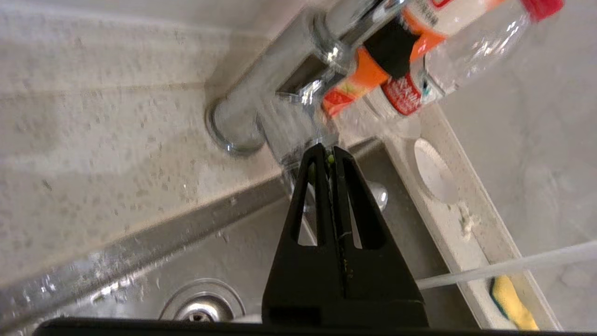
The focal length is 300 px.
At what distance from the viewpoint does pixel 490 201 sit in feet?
1.530

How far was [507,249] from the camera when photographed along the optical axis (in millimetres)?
460

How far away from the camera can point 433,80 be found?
271 millimetres

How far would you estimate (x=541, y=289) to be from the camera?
454 mm

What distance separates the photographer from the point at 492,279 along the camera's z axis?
0.454 meters

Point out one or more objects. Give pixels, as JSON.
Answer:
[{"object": "faucet", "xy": [280, 94]}]
